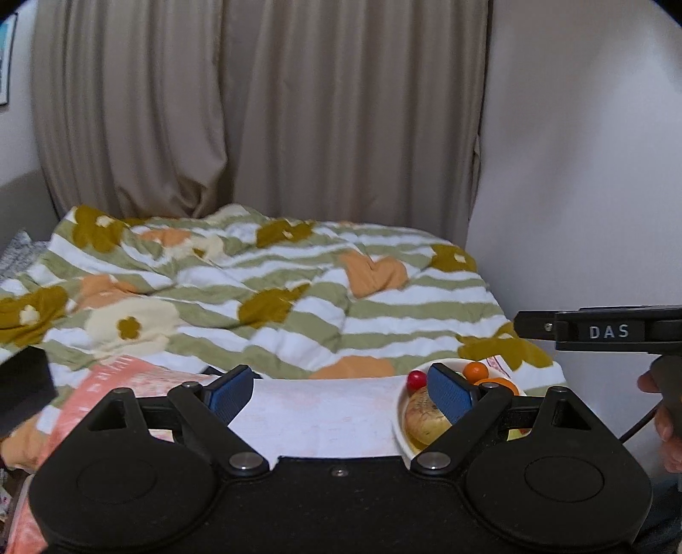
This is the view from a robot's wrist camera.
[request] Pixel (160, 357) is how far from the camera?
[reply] 650 mm
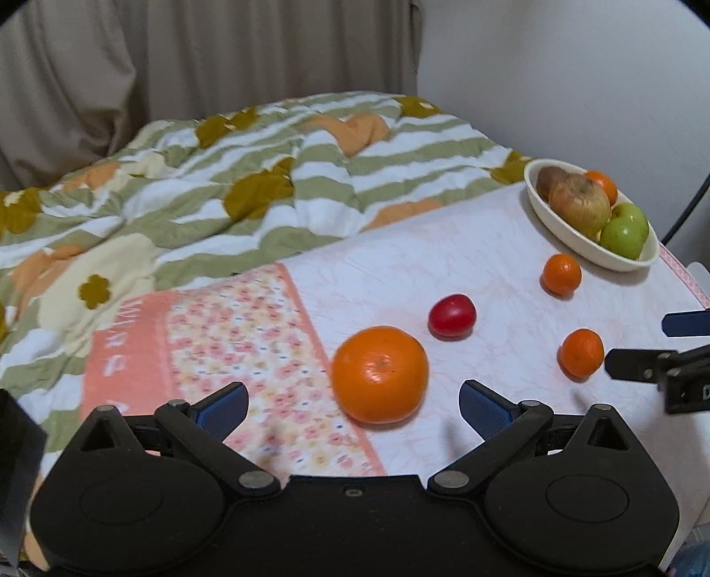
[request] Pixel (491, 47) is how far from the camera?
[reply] 759 mm
